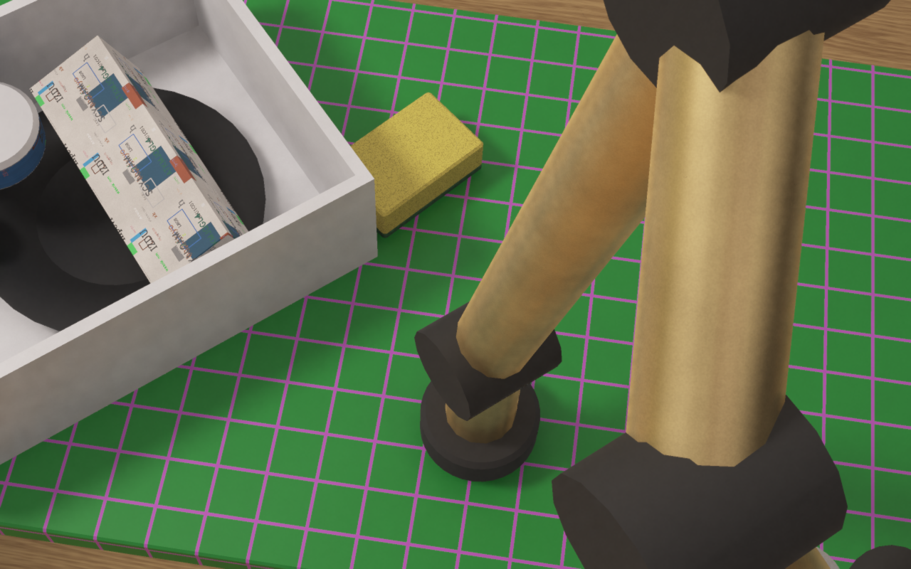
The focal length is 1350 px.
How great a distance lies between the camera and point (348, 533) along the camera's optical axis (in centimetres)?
101.5

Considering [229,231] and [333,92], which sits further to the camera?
[333,92]

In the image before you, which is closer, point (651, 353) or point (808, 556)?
point (651, 353)

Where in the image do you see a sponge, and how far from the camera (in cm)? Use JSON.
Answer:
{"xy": [417, 160], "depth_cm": 112.7}

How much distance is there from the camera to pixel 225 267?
99.7 cm

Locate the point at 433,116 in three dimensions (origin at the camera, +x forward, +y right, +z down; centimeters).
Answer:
(114.9, -1.9, -14.3)

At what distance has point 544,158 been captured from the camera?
3.862ft

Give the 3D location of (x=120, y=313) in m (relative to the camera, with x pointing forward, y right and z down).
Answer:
(0.962, -0.238, 0.020)

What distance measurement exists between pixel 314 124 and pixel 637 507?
662 millimetres

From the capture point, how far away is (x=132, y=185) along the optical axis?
1035 mm

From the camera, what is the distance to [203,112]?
117.0cm

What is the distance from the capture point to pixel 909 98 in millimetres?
1219

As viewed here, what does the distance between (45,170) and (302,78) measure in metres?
0.236

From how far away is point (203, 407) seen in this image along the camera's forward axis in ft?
3.474

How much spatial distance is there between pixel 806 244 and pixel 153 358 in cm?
54.7

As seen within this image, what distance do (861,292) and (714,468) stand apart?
723mm

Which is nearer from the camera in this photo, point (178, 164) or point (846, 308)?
point (178, 164)

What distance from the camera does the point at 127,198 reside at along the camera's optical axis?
1.033m
